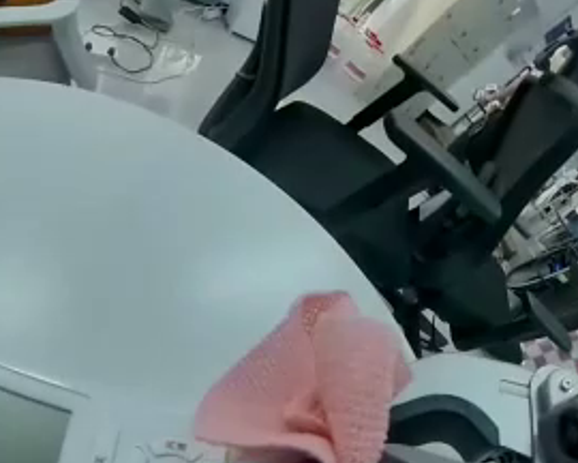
### What's the range from the camera to the spot at (270,138)?
about 73.4 cm

### Between the spot at (52,335) and the spot at (420,157), which is further from where the shot was taken?
the spot at (420,157)

### Estimate how far the spot at (270,138) lies from the spot at (217,31) in the physical scene.
about 177.1 cm

### Between the spot at (155,88) and the spot at (502,54), which is nearer the lens?
the spot at (155,88)

### The spot at (217,31): more than 300 cm from the lens or not?
no

